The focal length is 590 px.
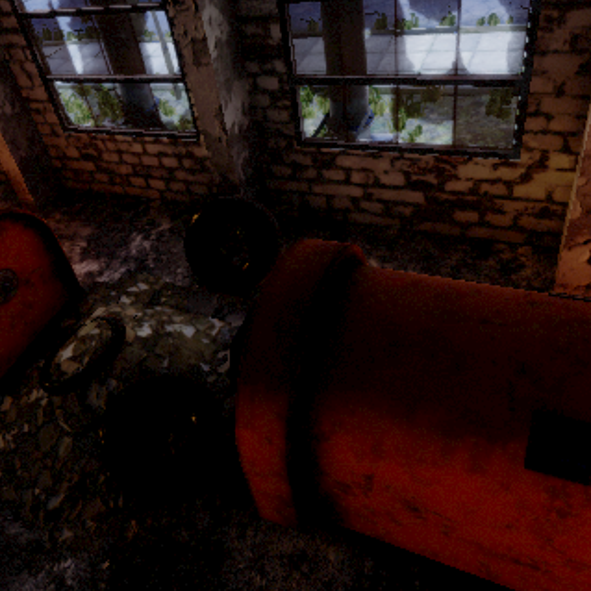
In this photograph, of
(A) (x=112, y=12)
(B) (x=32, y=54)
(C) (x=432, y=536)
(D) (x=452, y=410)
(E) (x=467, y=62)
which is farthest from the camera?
(E) (x=467, y=62)

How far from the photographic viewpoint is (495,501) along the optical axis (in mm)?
4706

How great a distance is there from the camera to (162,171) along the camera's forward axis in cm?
990

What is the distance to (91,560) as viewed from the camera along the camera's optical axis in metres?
6.05

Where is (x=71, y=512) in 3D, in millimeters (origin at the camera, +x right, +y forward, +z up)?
(-2508, 6398, -2389)

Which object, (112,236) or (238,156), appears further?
(112,236)

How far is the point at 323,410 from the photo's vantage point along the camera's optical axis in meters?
4.99

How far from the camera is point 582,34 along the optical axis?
646cm

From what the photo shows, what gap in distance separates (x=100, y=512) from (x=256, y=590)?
189cm

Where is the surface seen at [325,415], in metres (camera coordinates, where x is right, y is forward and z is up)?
(0.20, 5.00, -0.97)

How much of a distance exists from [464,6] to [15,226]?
13.4 metres

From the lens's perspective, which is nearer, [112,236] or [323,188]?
[323,188]

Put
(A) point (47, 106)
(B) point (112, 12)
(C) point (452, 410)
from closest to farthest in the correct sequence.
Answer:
(C) point (452, 410), (B) point (112, 12), (A) point (47, 106)

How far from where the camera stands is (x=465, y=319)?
16.1 feet

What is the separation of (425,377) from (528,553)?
1.56m

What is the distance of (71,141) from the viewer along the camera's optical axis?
10.2 meters

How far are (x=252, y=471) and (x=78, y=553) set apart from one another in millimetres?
2272

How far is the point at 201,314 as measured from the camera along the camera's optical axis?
27.4 ft

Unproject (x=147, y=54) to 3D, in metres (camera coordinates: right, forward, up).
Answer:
(-4.51, 16.94, 7.26)

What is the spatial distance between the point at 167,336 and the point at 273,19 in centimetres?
425

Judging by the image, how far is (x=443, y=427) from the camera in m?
4.68

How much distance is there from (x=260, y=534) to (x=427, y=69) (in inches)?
434

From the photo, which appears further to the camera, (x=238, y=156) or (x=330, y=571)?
(x=238, y=156)
